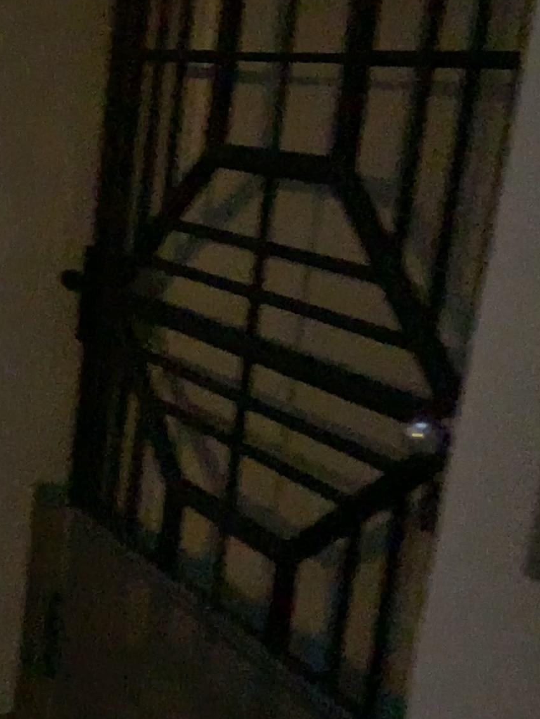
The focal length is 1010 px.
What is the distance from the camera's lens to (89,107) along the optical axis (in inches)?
83.0

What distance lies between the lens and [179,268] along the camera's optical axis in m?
1.93

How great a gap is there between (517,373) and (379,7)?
0.90 m

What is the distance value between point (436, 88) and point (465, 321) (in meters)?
0.42

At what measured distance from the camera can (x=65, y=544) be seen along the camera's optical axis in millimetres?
2178

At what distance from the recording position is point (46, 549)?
2.26m

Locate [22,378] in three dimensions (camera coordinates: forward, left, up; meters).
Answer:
(2.18, 0.54, -0.04)

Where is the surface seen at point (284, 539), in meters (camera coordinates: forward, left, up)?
(1.83, -0.03, -0.32)

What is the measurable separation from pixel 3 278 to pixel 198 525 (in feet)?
2.16

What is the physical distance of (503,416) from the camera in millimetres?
896

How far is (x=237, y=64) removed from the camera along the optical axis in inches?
74.6

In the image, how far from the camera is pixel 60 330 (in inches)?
86.5

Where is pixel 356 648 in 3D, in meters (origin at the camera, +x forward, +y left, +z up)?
(1.74, -0.14, -0.49)

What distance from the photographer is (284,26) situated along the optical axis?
1.74 m

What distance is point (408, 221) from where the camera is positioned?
152 cm
